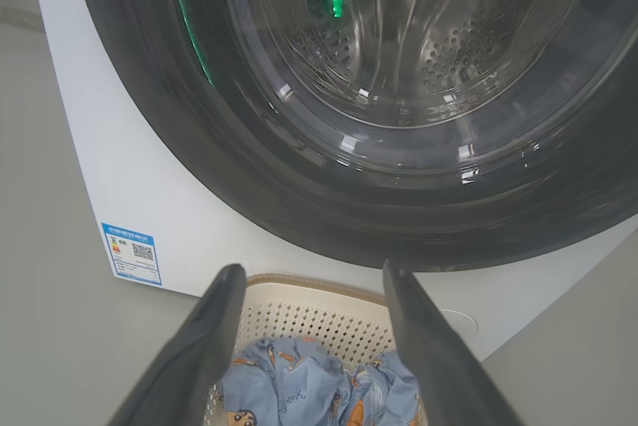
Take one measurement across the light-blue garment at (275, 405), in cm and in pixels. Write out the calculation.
Physical size ≈ 13.7 cm
Edges: (224, 405), (346, 405)
Apparent size = 346 − 224 = 122 px
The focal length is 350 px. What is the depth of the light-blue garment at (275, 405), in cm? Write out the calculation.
Depth = focal length × physical size ÷ apparent size = 350 × 13.7 ÷ 122 = 39.3 cm
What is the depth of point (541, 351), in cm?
59.4
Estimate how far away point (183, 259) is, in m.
0.45
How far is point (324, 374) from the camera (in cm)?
38.1
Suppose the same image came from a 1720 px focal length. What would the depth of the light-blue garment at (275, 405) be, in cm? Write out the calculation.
Depth = focal length × physical size ÷ apparent size = 1720 × 13.7 ÷ 122 = 193.1 cm
